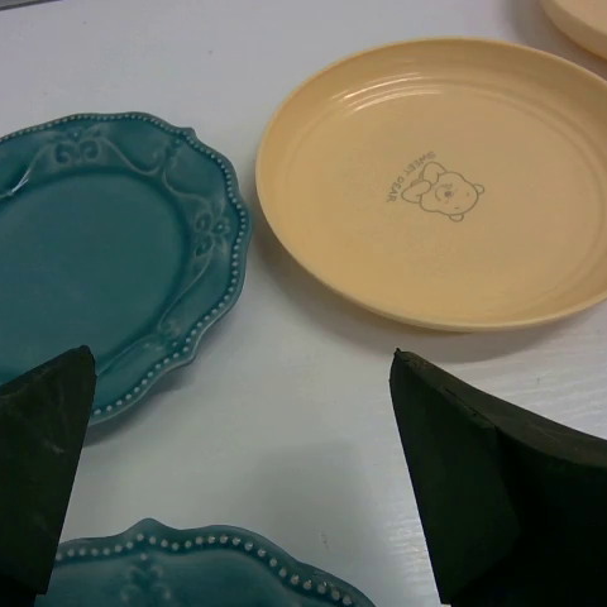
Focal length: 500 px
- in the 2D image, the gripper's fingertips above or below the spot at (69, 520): above
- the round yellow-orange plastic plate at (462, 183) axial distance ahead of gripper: 0.14 metres
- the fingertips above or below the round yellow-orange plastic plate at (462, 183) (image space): below
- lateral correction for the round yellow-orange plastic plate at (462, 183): right by 0.11 metres
